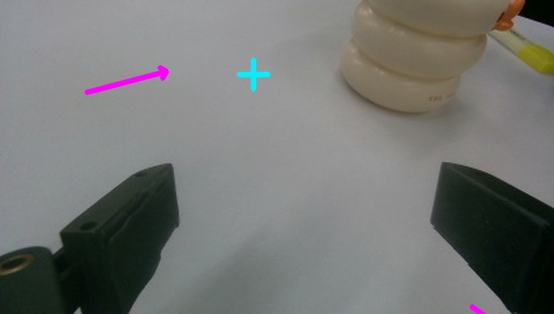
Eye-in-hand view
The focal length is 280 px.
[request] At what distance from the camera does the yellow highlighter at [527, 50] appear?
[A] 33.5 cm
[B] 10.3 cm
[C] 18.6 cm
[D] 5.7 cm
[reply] A
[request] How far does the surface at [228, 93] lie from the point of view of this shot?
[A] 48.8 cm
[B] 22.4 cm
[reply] B
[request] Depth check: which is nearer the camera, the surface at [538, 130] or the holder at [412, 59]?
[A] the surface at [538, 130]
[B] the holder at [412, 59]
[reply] B
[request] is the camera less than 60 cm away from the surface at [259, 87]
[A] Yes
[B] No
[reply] A
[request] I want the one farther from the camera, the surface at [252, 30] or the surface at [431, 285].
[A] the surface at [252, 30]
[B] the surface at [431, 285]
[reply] A
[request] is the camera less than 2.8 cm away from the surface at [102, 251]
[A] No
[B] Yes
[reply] A
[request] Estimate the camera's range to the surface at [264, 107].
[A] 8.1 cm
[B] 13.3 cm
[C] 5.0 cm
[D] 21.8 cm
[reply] D
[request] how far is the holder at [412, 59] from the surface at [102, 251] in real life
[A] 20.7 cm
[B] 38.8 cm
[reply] A
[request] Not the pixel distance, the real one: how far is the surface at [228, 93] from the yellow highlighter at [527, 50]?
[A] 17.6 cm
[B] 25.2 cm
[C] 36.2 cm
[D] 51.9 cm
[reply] C
